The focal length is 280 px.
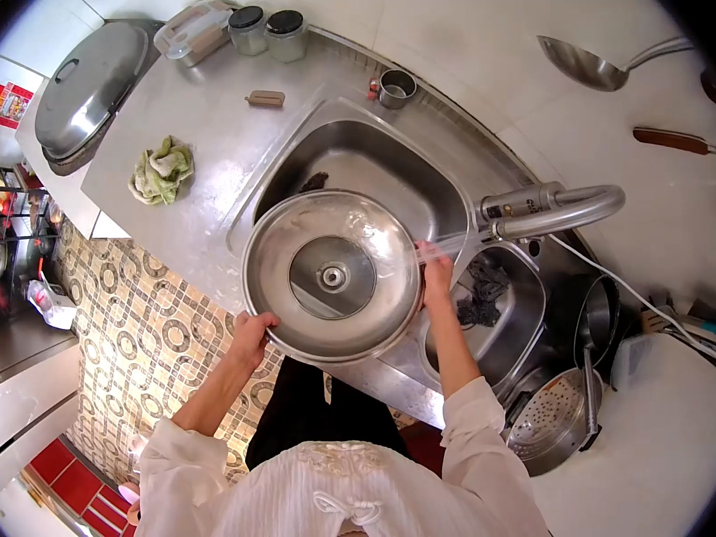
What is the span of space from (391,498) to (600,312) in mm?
720

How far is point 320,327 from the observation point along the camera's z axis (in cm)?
47.0

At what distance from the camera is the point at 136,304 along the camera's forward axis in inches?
46.63

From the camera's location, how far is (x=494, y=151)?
0.50 m

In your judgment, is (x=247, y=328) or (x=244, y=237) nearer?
(x=247, y=328)

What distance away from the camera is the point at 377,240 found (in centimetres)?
54.3

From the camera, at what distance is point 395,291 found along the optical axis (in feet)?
1.65

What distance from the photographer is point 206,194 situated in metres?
0.48

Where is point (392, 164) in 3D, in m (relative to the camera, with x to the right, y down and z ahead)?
(0.079, -0.233, 0.582)

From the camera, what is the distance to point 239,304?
1.631 ft

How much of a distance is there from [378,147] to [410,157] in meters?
0.07

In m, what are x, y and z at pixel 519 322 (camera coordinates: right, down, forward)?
(0.458, 0.144, 0.672)

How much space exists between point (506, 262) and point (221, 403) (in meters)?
0.68

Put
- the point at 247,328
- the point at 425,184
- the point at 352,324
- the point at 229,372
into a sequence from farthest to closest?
1. the point at 425,184
2. the point at 352,324
3. the point at 247,328
4. the point at 229,372

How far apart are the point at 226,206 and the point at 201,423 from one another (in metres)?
0.39

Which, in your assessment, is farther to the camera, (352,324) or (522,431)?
(522,431)

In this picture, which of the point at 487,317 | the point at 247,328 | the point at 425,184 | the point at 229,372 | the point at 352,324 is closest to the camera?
the point at 229,372

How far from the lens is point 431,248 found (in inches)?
19.61

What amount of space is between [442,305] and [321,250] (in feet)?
1.17

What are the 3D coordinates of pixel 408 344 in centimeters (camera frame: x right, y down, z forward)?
(10.4, 15.5, 54.6)

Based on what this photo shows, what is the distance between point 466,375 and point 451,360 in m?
0.04

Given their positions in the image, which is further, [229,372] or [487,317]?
[487,317]

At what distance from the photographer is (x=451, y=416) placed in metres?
0.36
